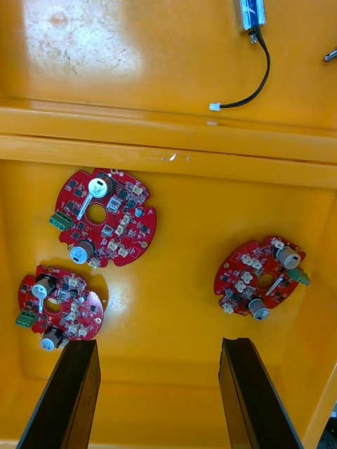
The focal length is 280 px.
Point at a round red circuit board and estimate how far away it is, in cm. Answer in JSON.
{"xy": [75, 320], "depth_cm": 27.8}
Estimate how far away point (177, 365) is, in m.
0.321
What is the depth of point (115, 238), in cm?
24.6
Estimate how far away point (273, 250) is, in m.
0.254
